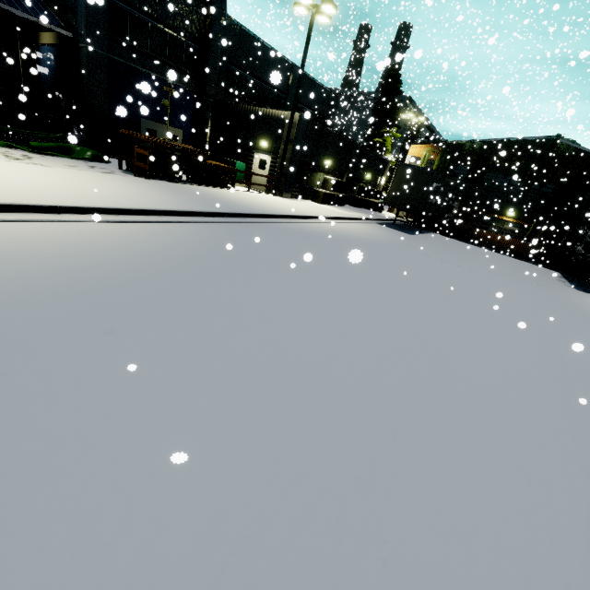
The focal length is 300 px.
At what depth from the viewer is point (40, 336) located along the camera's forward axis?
3230mm

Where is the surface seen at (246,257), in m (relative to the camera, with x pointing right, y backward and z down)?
(-1.21, -7.38, -0.93)

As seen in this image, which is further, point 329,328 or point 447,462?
point 329,328

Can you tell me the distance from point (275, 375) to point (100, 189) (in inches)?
355

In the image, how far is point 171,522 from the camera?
1982 millimetres

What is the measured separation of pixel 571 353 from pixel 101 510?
9103mm

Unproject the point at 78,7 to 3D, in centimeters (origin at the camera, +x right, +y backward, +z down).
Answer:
(-1080, -1473, -1434)

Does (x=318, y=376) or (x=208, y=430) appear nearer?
(x=208, y=430)

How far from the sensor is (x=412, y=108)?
48.3 m

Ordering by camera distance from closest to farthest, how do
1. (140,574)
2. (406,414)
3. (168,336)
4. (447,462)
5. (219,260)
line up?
(140,574)
(447,462)
(406,414)
(168,336)
(219,260)

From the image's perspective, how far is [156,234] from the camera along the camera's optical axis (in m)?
7.34

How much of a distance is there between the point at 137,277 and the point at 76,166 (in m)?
11.2

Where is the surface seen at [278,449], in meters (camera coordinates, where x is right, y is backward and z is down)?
(-0.15, -2.68, 1.40)

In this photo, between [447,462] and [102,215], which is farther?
[102,215]

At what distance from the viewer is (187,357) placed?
350cm

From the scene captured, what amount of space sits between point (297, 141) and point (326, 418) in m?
18.7

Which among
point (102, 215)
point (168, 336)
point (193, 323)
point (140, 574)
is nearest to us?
point (140, 574)

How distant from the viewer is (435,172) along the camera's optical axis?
1900 cm

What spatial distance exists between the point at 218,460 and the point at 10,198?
7.39m

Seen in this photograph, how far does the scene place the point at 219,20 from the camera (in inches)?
730

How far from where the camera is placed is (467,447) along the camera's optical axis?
3293 millimetres

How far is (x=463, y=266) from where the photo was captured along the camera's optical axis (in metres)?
13.9

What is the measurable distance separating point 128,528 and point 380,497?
190cm
